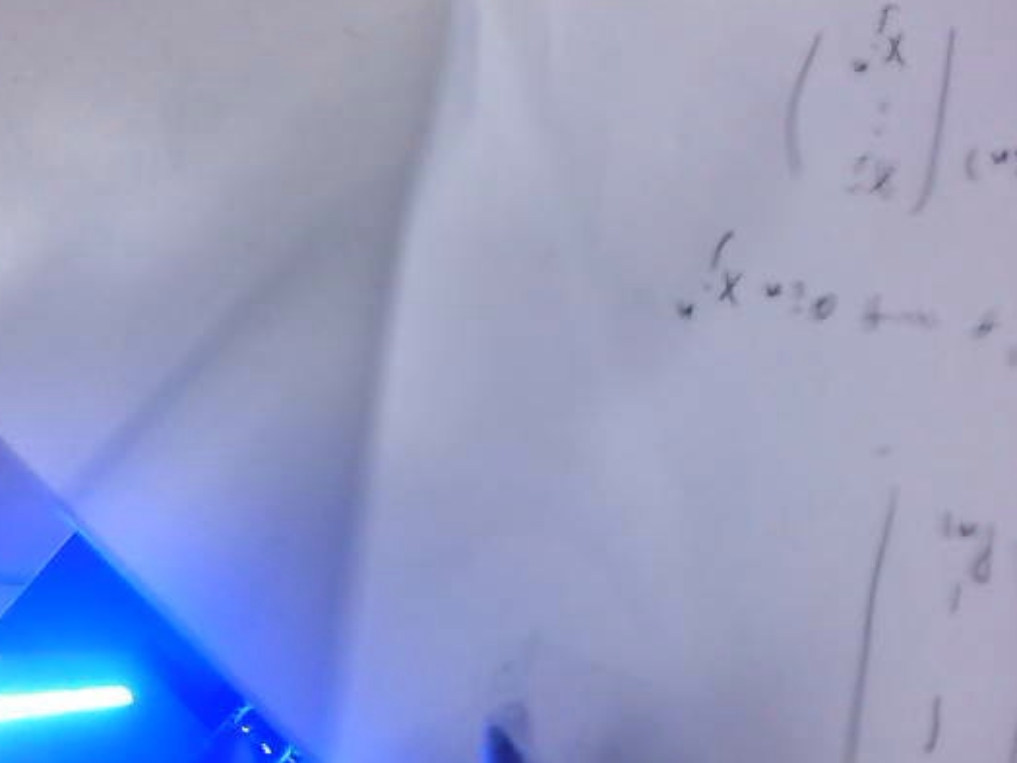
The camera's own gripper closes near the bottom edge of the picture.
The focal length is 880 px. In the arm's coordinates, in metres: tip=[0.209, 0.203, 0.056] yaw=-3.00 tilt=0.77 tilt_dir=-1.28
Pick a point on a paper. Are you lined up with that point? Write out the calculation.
Paper: pixel (713, 498)
Where the gripper would land, going straight down: (420, 699)
Error right in the picture: about 0.042 m
Error up in the picture: about 0.029 m
Picture right, in the arm's axes = (cos(yaw), sin(yaw)) = (cos(-3.00), sin(-3.00)) = (-0.990, -0.141)
Picture up, in the arm's axes = (-sin(yaw), cos(yaw)) = (0.141, -0.990)
Move = error right * picture right + error up * picture up = 0.042 * (-0.990, -0.141) + 0.029 * (0.141, -0.990) = (-0.037, -0.035) m
Goal = tip + move = (0.209, 0.203) + (-0.037, -0.035) = (0.172, 0.168) m
Length of the move = sqrt((-0.037)^2 + (-0.035)^2) = 0.051 m
Lined up (within 0.02 m)? 0.051 >= 0.02, so no
